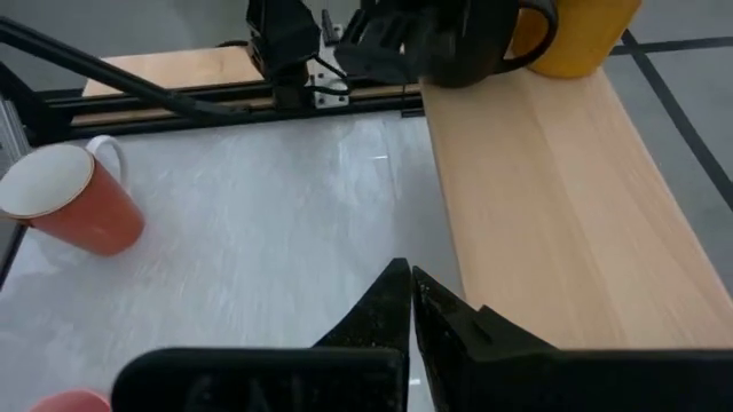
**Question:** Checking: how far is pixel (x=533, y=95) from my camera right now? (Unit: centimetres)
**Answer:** 37.7 cm

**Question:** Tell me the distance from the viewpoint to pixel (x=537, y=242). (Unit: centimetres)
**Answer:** 29.9 cm

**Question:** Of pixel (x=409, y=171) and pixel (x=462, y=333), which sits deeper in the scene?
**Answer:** Pixel (x=409, y=171)

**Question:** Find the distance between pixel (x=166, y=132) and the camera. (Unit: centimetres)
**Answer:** 56.1 cm

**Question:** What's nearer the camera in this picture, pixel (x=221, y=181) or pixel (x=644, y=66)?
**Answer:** Pixel (x=221, y=181)

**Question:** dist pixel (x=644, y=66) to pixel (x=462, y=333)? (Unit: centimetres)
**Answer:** 226.8 cm

